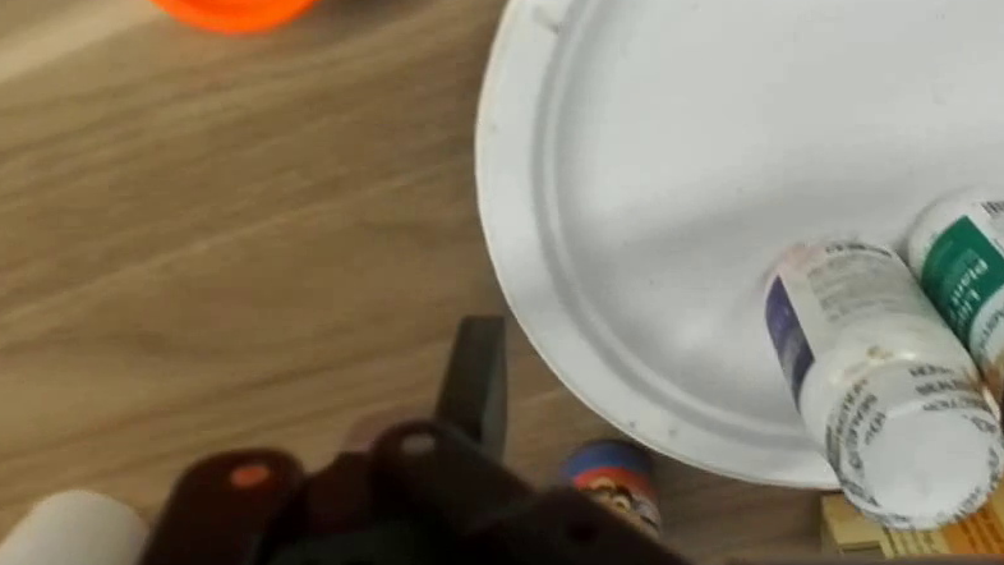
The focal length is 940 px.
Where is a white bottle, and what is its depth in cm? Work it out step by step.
Pixel: (882, 373)
Endpoints: (805, 423), (954, 337)
Apparent size = √((954 − 805)² + (423 − 337)²) = 172 px
Physical size ≈ 4.4 cm
Depth = focal length × physical size ÷ apparent size = 940 × 4.4 ÷ 172 = 24.0 cm
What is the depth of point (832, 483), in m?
0.305
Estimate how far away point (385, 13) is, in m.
0.260
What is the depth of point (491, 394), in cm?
13.0
